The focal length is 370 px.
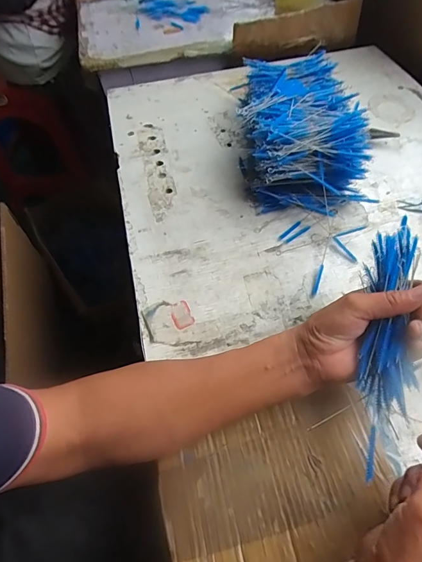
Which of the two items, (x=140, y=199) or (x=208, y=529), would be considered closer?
(x=208, y=529)

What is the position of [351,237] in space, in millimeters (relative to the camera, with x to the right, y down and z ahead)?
(199, -63, 513)

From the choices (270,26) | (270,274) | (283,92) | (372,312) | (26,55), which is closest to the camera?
(372,312)

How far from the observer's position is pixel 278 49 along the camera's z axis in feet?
2.681

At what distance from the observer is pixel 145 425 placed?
349mm

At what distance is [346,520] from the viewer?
0.341 meters

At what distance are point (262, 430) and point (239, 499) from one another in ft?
0.213

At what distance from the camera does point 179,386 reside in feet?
1.174

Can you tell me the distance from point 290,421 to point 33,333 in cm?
101.2

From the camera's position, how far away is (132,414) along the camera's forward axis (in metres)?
0.351

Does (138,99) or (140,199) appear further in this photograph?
(138,99)

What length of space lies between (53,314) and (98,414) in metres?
0.915

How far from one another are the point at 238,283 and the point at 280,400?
173 mm

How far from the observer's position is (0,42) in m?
0.983

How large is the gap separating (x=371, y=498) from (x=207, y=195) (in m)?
0.435

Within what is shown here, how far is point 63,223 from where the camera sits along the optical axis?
1294mm

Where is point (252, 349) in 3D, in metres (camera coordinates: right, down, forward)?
(0.042, 0.067, 0.370)

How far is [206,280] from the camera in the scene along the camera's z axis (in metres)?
0.494

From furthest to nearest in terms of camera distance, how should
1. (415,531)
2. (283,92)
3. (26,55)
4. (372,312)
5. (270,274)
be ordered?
1. (26,55)
2. (283,92)
3. (270,274)
4. (372,312)
5. (415,531)

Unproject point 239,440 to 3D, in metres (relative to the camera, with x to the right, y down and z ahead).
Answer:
(0.030, 0.163, 0.388)

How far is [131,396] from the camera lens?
35.9cm

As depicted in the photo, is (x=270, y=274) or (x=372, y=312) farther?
(x=270, y=274)

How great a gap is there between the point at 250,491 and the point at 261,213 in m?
0.355
